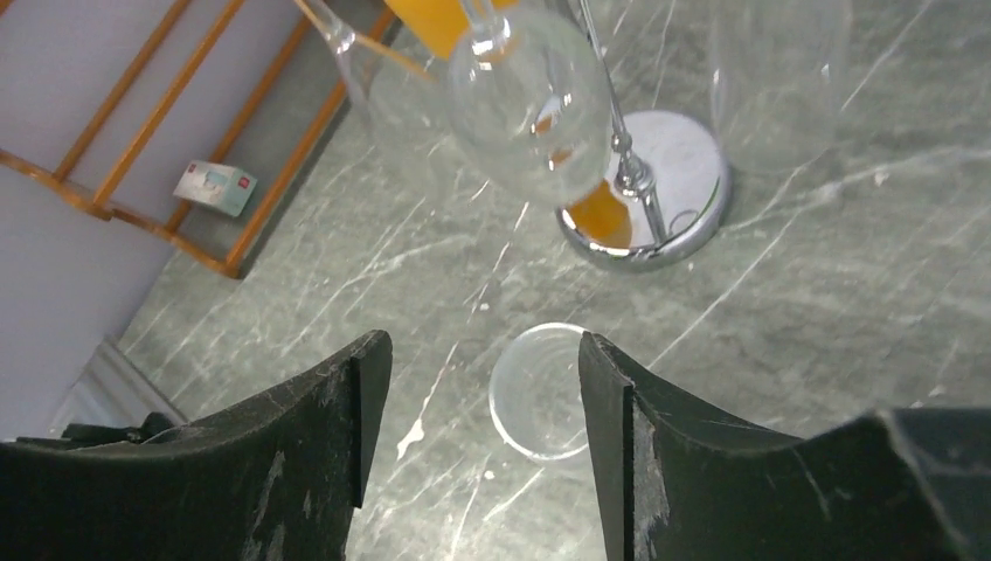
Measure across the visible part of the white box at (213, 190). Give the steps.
True span ≈ 5.7 cm
Opposite edges: (208, 206), (223, 164)
Span in pixels = √((223 - 208)² + (206 - 164)²) = 45 px
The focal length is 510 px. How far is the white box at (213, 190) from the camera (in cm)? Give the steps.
Depth = focal length · true span / span in pixels = 510 · 5.7 / 45 = 64.6 cm
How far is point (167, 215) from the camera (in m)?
0.698
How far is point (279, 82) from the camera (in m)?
0.733
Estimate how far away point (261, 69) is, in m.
0.736
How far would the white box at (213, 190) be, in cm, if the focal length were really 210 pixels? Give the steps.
Depth = focal length · true span / span in pixels = 210 · 5.7 / 45 = 26.6 cm
